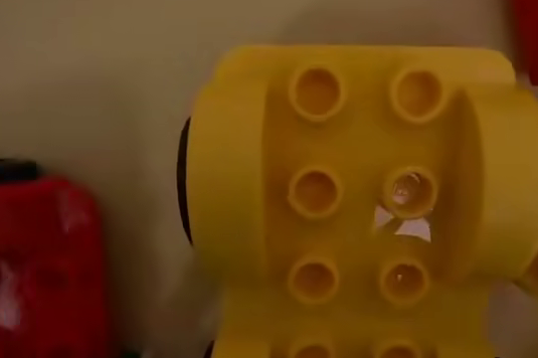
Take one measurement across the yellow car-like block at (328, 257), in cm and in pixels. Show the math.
True size ≈ 5.5 cm
Endpoints: (200, 257), (533, 257)
Size in pixels = 533 − 200 = 333 px
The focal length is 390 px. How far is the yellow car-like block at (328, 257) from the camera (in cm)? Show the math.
Depth = focal length × true size / size in pixels = 390 × 5.5 / 333 = 6.4 cm
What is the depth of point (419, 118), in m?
0.063
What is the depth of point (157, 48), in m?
0.086
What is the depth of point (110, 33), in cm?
8.6
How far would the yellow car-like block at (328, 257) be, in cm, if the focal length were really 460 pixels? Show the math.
Depth = focal length × true size / size in pixels = 460 × 5.5 / 333 = 7.6 cm
